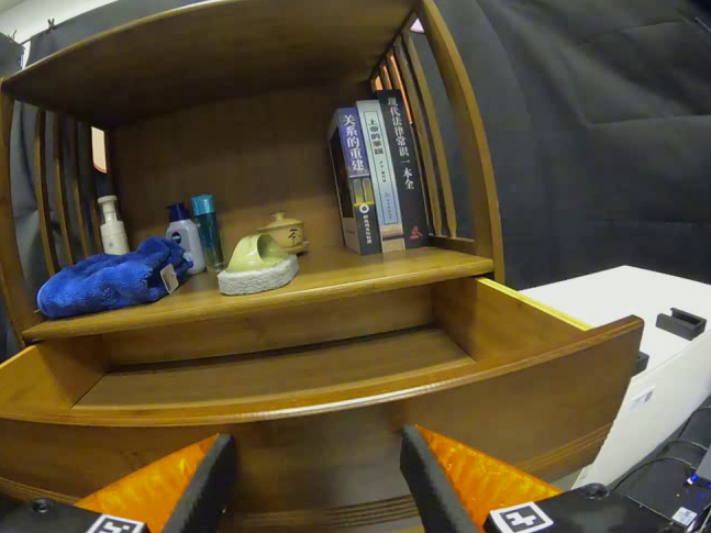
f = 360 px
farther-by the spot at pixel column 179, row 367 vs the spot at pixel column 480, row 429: 30.3 cm.
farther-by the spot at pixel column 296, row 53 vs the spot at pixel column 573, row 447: 32.2 cm.
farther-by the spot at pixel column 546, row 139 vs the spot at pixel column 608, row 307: 52.6 cm.
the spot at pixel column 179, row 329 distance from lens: 47.2 cm.
